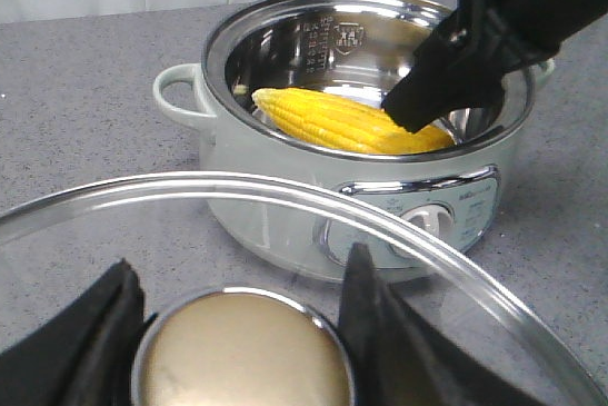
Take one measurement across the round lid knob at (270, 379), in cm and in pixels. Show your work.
Real span ≈ 3.8 cm
Edges: (132, 387), (351, 375)
Apparent span = √((351 − 132)² + (387 − 375)²) = 219 px
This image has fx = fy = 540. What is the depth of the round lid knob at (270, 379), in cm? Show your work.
Distance from the camera = focal length × real span / apparent span = 540 × 3.8 / 219 = 9.4 cm
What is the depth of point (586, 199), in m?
0.484
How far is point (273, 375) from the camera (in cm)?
9.4
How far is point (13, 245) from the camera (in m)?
0.178
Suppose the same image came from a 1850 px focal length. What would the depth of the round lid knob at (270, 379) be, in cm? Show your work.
Distance from the camera = focal length × real span / apparent span = 1850 × 3.8 / 219 = 32.1 cm
